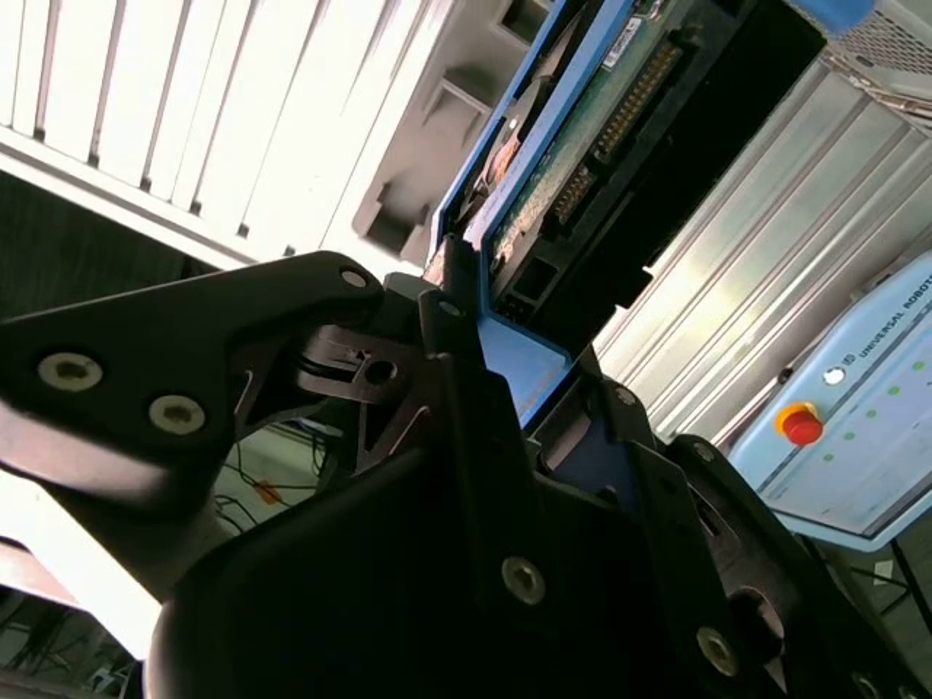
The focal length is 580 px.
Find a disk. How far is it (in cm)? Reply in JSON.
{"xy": [641, 139], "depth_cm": 11.4}
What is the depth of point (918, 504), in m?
0.57
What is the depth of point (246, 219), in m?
0.46
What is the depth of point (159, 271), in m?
1.37
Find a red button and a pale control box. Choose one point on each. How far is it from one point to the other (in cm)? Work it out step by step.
Red button: pixel (798, 424), depth ≈ 48.0 cm
Pale control box: pixel (865, 436), depth ≈ 51.6 cm
Difference across the image ≈ 8.4 cm
Depth difference = 51.6 − 48.0 = 3.6 cm
Straight-line distance = √(difference across the image² + depth difference²) = √(8.4² + 3.6²) = 9.1 cm
